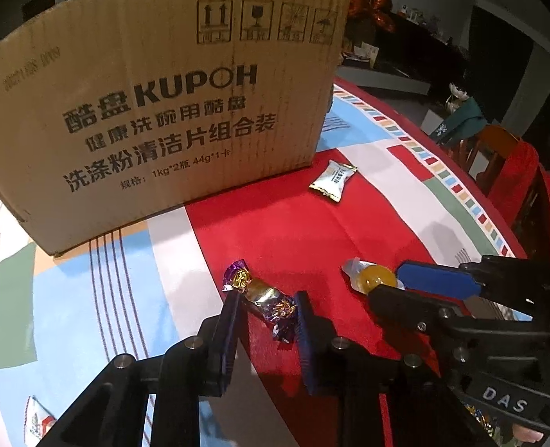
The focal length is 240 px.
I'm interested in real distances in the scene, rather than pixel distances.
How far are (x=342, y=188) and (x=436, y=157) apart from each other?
0.631 ft

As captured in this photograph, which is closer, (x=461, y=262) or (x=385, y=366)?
(x=385, y=366)

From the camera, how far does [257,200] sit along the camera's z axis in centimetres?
17.8

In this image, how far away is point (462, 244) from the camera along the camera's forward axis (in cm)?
17.9

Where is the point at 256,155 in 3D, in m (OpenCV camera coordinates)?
(-0.013, -0.048, 0.163)

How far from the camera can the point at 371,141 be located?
259 millimetres

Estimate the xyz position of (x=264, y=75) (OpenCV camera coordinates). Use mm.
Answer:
(-5, -83, 116)

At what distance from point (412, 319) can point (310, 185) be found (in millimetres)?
123

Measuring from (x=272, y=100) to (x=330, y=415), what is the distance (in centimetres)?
18.1

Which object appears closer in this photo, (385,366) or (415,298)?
(385,366)

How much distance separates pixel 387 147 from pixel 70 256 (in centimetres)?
33.3

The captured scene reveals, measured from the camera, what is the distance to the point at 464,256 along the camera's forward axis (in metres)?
0.170

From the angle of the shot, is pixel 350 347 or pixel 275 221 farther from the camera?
pixel 275 221

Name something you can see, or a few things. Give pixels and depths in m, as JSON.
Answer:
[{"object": "counter", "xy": [308, 229], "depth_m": 0.167}, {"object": "purple-and-gold candy", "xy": [265, 296], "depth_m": 0.113}]

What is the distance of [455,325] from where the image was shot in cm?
7.2

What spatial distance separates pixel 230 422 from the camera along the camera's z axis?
8.8 centimetres

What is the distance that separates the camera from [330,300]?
0.137 meters

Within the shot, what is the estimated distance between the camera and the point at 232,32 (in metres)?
0.088
